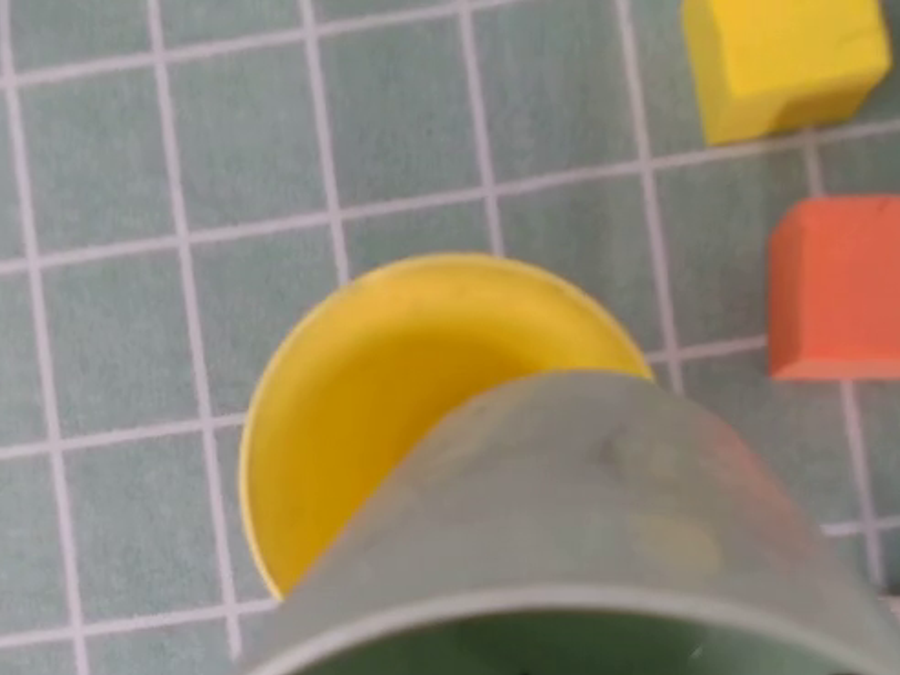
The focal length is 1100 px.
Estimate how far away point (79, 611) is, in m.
0.289
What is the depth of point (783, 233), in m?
0.263
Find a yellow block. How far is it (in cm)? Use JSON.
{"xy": [780, 64], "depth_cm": 24.4}
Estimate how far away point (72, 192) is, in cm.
29.4
